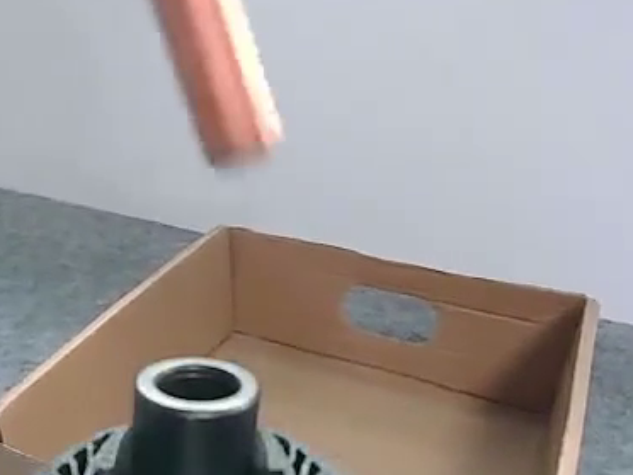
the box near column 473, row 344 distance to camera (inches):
15.1
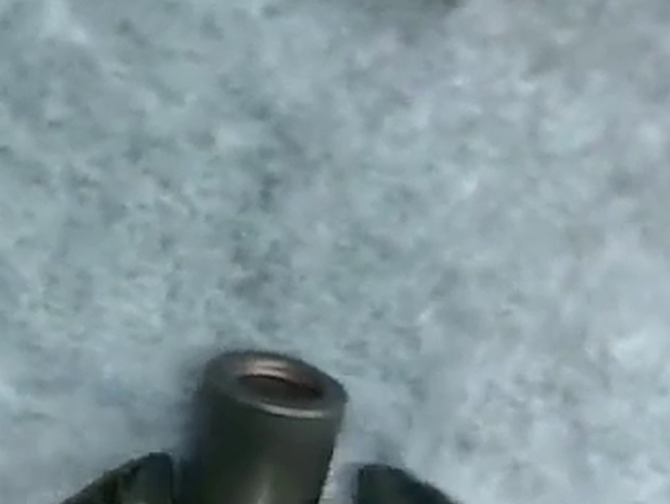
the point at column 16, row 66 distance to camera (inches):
4.1
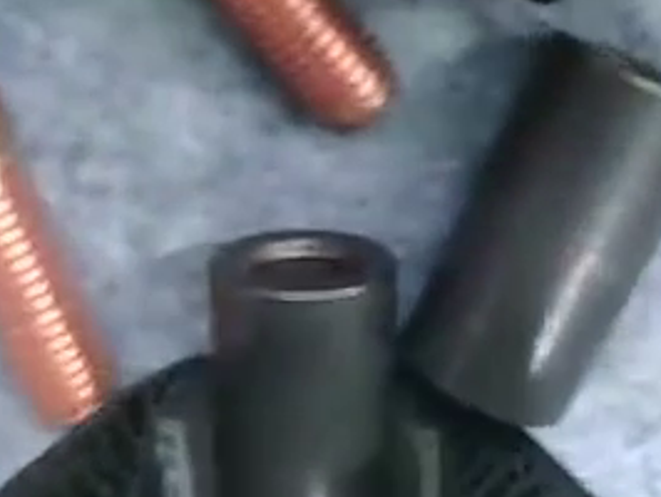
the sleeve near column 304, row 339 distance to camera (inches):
4.0
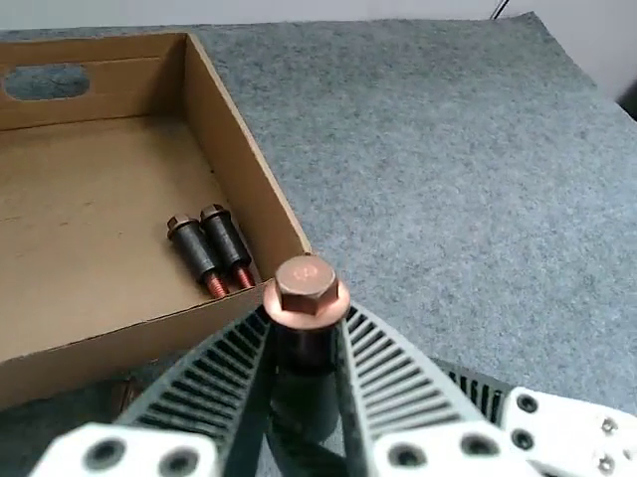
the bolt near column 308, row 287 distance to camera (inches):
4.3
